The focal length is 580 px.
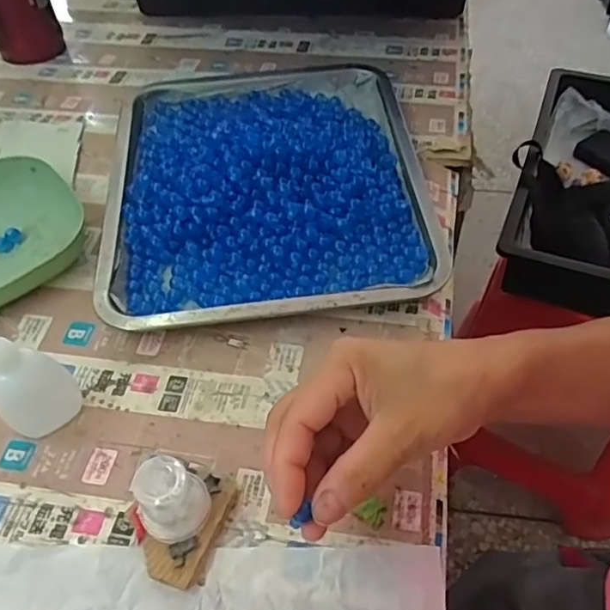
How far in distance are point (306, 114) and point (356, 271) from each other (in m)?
0.18

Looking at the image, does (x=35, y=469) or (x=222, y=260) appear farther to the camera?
(x=222, y=260)

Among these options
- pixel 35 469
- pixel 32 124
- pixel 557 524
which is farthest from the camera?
pixel 557 524

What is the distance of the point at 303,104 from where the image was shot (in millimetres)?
565

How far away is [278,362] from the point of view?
40.6 centimetres

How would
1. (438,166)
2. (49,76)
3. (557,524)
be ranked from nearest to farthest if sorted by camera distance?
(438,166) < (49,76) < (557,524)

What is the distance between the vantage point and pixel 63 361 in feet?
1.38

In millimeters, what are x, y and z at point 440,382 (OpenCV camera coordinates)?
(66, 38, 278)

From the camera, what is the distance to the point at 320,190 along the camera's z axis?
0.47 m

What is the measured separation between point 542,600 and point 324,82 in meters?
0.49

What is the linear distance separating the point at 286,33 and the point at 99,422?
53.2 centimetres

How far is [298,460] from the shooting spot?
0.27m

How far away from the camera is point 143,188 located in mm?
490

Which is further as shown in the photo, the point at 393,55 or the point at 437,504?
the point at 393,55

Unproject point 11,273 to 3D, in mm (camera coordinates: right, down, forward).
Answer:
(-234, -24, 478)

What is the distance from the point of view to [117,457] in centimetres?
36.8

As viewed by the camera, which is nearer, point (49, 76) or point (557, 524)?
point (49, 76)

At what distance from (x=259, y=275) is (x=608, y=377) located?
24.7 centimetres

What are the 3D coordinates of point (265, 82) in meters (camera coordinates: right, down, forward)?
(-0.039, -0.220, 0.591)

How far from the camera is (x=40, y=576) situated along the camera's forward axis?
0.32 metres

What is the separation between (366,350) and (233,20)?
59.7cm

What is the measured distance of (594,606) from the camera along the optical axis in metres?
0.37

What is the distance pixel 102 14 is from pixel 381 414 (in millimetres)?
723
